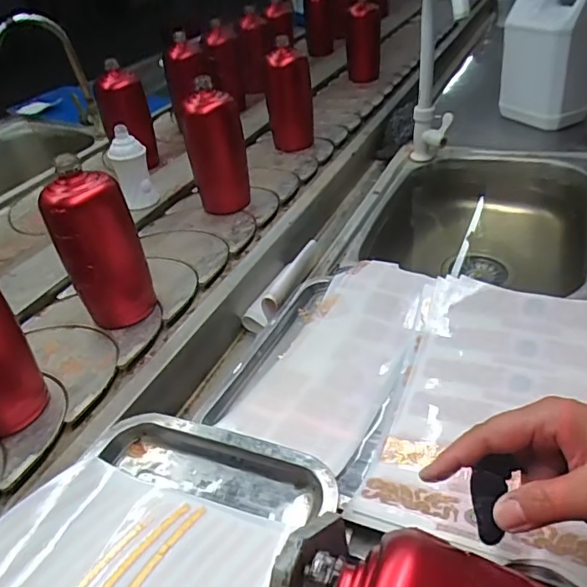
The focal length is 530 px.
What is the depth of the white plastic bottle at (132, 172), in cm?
80.5
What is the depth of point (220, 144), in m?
0.73
